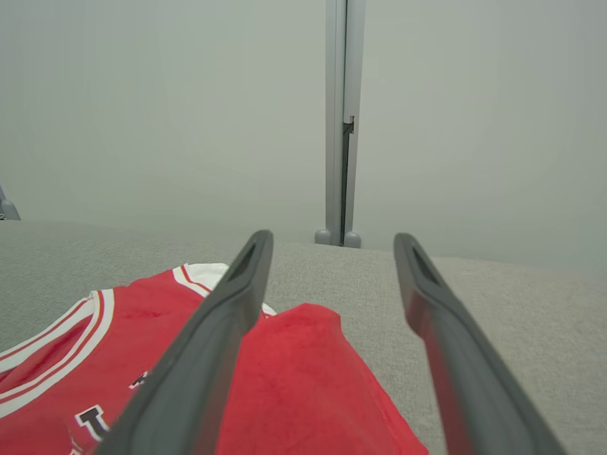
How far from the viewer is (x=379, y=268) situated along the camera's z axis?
0.368m

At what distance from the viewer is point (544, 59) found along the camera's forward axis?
0.465m

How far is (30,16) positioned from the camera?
69.7 cm

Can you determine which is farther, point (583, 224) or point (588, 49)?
point (583, 224)

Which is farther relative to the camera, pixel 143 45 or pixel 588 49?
pixel 143 45

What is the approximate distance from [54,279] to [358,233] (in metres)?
0.530

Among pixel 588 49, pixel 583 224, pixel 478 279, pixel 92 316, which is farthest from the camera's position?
pixel 583 224

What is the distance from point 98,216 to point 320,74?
0.717 meters

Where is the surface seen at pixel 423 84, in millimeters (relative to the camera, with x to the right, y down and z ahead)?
(219, -261, 538)

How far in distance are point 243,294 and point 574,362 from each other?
0.969ft

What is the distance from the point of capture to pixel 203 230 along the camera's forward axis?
81.8cm

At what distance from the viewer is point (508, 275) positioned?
13.85 inches

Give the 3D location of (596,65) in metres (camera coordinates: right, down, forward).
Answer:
(0.485, -0.271, 0.444)

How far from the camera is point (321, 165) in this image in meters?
0.659

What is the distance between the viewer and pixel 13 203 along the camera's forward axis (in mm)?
974

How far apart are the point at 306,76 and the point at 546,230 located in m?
0.573

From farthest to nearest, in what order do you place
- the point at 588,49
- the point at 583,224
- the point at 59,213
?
the point at 59,213, the point at 583,224, the point at 588,49

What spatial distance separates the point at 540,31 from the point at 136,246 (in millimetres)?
702

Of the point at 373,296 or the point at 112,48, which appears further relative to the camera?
the point at 112,48

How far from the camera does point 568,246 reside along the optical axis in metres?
0.576

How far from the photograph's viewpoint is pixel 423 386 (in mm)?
217

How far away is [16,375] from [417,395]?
11.49 inches

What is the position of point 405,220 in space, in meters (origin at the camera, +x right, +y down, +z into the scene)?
(0.224, -0.015, 0.659)
